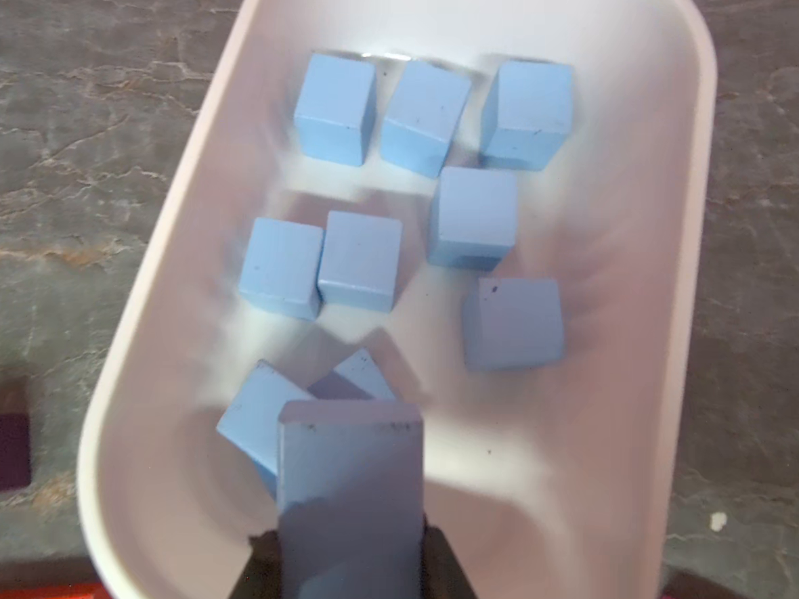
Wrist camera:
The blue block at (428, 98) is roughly 1 in across.
